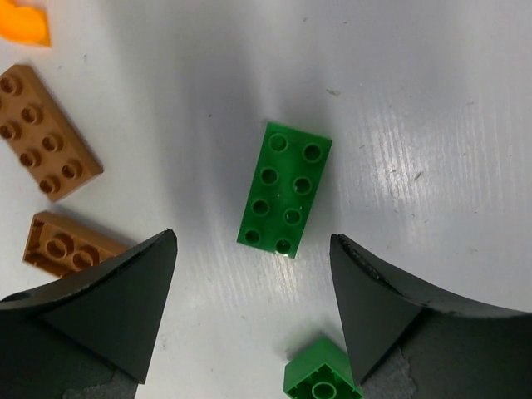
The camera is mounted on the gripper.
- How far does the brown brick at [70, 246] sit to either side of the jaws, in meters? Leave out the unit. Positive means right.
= -0.103
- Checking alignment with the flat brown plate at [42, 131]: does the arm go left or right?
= left
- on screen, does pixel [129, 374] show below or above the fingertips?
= below
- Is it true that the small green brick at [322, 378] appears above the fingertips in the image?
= no
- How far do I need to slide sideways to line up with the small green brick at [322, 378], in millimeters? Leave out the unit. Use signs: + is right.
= 37
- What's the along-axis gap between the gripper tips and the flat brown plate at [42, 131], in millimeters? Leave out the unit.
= 48
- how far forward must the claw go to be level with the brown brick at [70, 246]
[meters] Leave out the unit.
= 0.012
